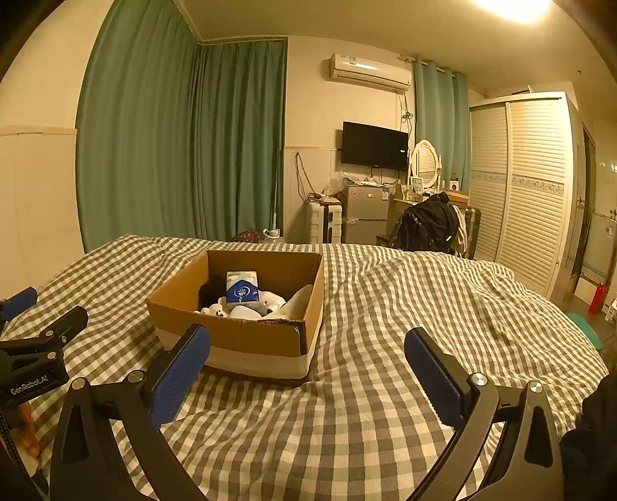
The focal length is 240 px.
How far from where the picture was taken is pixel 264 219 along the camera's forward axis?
2378mm

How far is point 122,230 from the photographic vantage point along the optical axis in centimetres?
97.5

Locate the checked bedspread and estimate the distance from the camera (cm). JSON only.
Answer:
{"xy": [386, 308], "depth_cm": 33.3}

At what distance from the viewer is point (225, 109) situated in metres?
1.928

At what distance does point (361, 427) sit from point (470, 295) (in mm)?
389

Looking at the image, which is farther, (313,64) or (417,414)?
(313,64)

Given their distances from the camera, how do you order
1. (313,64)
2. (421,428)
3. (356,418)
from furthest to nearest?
(313,64) > (356,418) > (421,428)

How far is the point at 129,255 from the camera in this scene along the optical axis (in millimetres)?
410

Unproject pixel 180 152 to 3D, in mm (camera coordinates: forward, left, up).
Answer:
(1724, 1128, 939)

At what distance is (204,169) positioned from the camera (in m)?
2.069

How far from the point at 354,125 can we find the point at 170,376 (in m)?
2.426

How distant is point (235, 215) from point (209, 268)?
2.024 metres

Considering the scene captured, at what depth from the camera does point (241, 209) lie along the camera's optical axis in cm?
231.3

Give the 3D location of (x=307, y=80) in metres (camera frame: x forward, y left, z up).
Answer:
(1.896, 0.016, 1.793)

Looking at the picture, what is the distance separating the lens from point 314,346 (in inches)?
12.03

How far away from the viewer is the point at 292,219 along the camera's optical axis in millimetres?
2337

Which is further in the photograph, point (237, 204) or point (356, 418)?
point (237, 204)

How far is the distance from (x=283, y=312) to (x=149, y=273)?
1.073ft

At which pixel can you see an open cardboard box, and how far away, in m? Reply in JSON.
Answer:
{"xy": [247, 335], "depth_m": 0.236}
